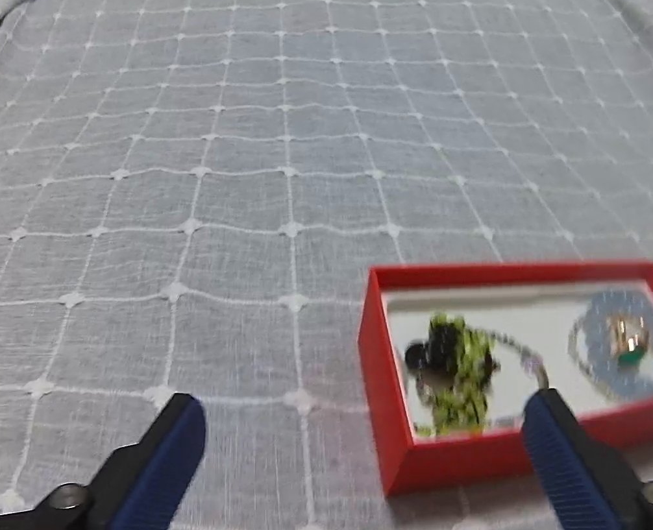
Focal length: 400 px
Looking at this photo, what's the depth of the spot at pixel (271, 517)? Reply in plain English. The spot at pixel (271, 517) sits about 18.6 cm away.
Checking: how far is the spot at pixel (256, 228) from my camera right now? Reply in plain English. The depth is 33.0 cm.
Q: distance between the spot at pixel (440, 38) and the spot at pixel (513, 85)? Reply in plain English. Around 13.0 cm.
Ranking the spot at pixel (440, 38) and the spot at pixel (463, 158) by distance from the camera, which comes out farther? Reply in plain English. The spot at pixel (440, 38) is further.
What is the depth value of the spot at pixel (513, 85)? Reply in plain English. Approximately 56.2 cm.
